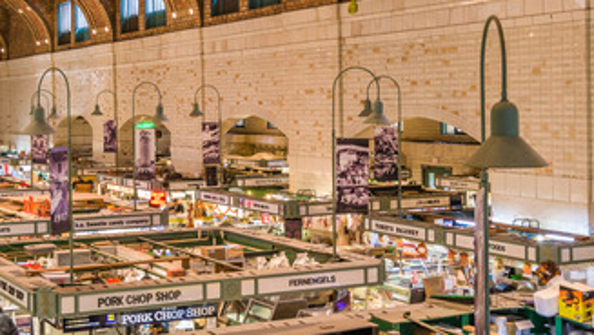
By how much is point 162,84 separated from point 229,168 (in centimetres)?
518

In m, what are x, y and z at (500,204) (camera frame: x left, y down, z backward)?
(-3.60, 0.67, -17.86)

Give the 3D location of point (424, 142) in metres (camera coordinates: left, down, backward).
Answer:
(-3.35, -0.65, -26.53)

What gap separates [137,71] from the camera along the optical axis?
3046 cm

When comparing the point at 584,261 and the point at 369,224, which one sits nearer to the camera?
the point at 584,261

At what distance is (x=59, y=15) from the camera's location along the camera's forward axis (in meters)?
38.0

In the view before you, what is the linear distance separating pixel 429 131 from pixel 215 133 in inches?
355

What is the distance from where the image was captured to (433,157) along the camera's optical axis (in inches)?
1027

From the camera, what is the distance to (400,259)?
54.0 ft

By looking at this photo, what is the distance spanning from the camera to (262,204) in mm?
16137

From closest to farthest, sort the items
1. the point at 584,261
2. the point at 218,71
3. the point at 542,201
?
the point at 584,261, the point at 542,201, the point at 218,71

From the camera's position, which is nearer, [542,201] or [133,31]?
[542,201]

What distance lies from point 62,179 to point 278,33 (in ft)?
43.3

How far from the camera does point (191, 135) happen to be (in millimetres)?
27185

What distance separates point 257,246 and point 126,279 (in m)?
2.08

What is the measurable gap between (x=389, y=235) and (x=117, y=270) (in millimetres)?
4694

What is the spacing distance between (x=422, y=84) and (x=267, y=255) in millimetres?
8657

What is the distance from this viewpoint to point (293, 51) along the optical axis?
74.5 ft

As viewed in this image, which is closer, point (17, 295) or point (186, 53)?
point (17, 295)

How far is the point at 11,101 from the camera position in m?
43.9

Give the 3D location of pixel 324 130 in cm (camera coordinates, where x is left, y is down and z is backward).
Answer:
(-57, -81, -2160)

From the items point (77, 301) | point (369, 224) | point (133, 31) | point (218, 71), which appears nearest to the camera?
point (77, 301)

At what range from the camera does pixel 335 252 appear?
10770 millimetres
